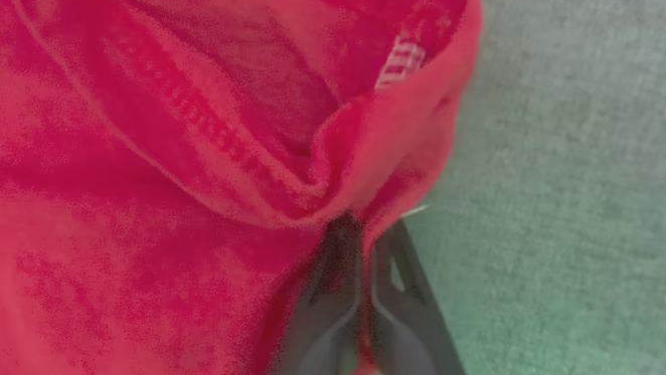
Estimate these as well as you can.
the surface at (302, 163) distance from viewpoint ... 9 cm.
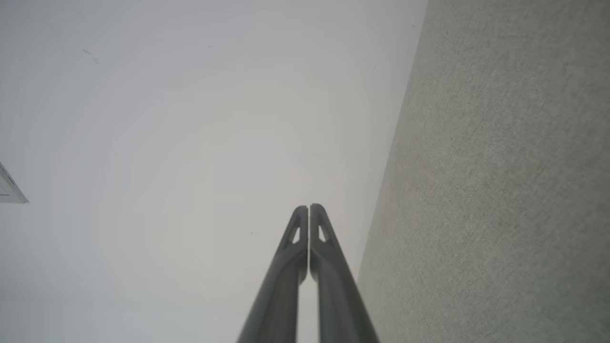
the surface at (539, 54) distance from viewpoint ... 13 cm.
